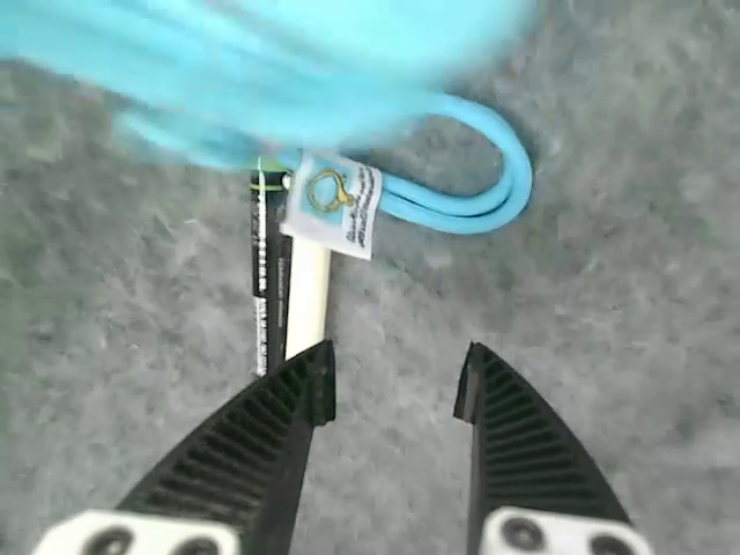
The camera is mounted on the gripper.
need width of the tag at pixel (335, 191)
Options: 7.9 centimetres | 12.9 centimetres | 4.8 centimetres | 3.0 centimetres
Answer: 3.0 centimetres
